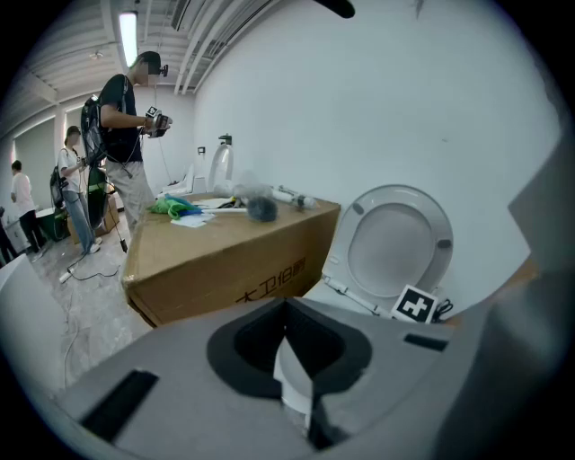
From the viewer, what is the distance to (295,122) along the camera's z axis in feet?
2.274

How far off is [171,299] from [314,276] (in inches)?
25.97

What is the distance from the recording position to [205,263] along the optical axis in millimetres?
251

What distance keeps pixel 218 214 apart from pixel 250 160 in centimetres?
84.9

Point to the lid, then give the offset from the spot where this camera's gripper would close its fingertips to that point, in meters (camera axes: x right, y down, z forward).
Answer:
(395, 242), offset (0.310, -0.020, 0.224)

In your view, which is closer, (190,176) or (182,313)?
(182,313)

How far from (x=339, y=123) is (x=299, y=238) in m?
0.589

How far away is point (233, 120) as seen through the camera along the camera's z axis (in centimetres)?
112.7

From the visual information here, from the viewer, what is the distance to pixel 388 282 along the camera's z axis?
13.97 inches

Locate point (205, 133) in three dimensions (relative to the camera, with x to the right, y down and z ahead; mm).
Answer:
(-1313, -1579, 1730)

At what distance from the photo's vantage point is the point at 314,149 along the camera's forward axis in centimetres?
66.6

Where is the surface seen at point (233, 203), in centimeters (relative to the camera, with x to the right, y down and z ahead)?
(-21.5, -11.0, 52.2)

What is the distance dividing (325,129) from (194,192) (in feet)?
6.116

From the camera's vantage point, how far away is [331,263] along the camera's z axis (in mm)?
481

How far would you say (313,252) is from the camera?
2.005 ft

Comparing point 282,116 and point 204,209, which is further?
point 282,116

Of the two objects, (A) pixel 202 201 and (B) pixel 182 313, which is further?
(A) pixel 202 201

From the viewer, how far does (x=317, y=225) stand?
0.540 meters
